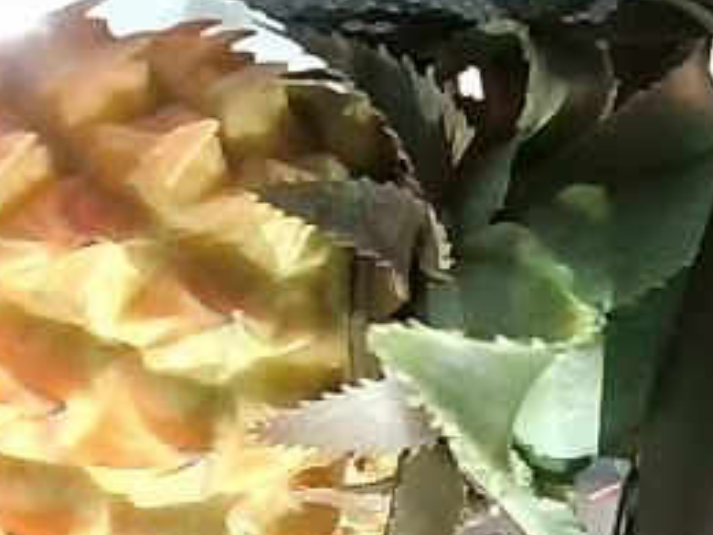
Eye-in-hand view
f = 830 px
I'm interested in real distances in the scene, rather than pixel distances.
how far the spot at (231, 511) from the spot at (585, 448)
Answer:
0.039 m
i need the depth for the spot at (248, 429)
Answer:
0.090 m
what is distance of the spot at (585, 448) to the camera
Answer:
0.080 m
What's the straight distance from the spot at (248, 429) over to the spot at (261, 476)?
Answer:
0.007 m
